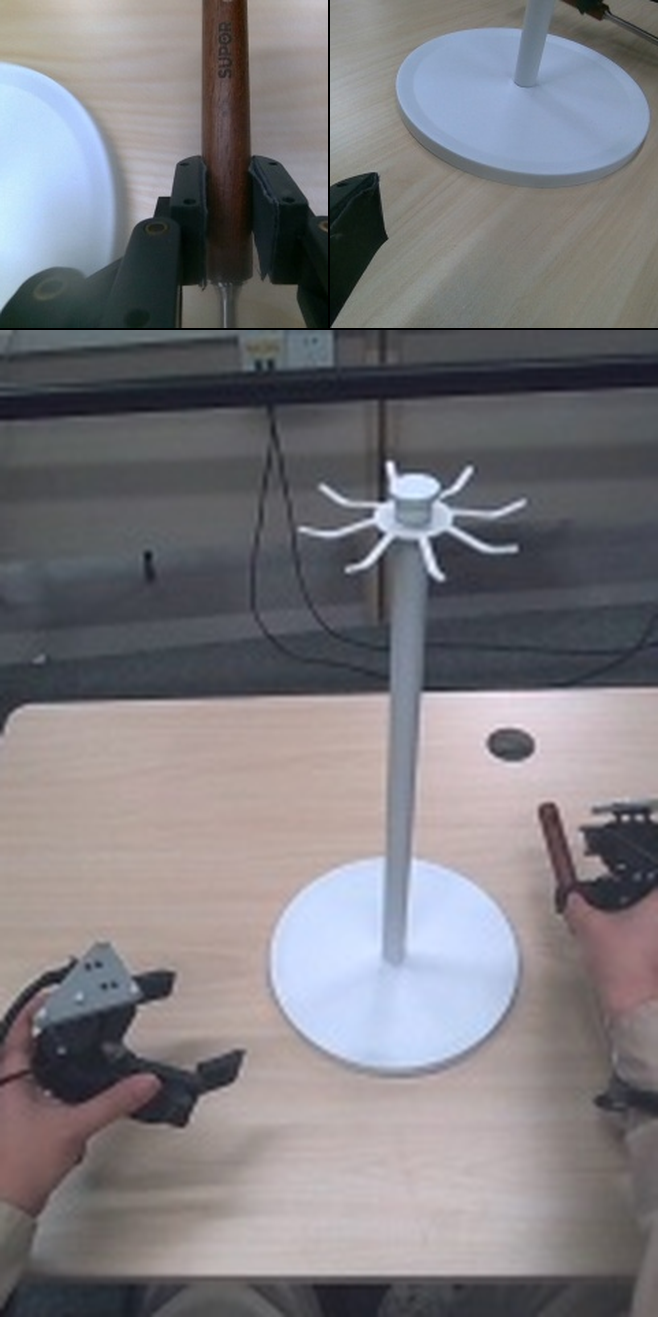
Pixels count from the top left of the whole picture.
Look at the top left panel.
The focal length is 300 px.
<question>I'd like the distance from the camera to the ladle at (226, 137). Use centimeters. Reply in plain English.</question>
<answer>It's about 9.2 centimeters away.</answer>
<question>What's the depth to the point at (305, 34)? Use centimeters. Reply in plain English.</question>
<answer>15.3 centimeters, roughly.</answer>
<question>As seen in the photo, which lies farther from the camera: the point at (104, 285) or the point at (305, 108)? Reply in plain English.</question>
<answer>Looks like the point at (305, 108).</answer>
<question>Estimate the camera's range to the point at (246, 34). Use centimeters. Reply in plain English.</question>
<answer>Estimated at 9.7 centimeters.</answer>
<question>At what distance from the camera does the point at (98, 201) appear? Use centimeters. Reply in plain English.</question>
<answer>Looks like 14.1 centimeters.</answer>
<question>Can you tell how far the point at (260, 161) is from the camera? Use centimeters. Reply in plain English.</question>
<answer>It's about 9.3 centimeters away.</answer>
